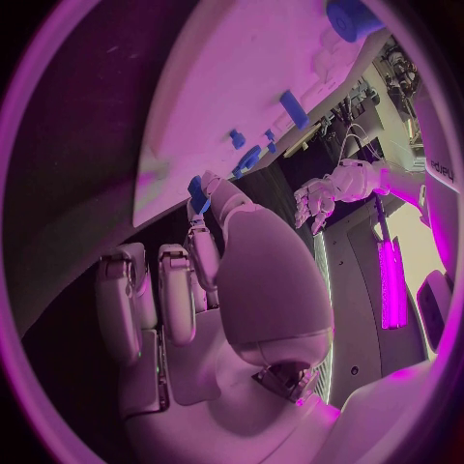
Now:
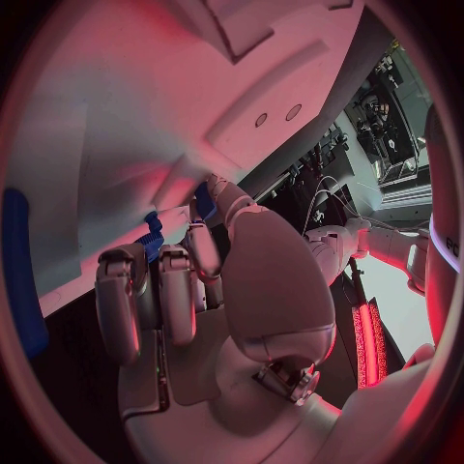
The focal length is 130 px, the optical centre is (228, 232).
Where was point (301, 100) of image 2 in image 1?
[335, 80]
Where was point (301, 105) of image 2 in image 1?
[335, 82]
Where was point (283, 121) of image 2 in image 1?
[327, 89]
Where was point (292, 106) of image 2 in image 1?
[331, 83]
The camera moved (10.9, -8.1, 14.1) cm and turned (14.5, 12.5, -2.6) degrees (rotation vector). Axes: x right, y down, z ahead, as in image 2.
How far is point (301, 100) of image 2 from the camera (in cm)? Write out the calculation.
Match in image 1: (335, 80)
Lens distortion: too large to triangulate
Depth by eye ≈ 8.9 cm
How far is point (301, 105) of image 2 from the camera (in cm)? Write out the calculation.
Match in image 1: (335, 82)
Lens distortion: too large to triangulate
Depth by eye ≈ 10.0 cm
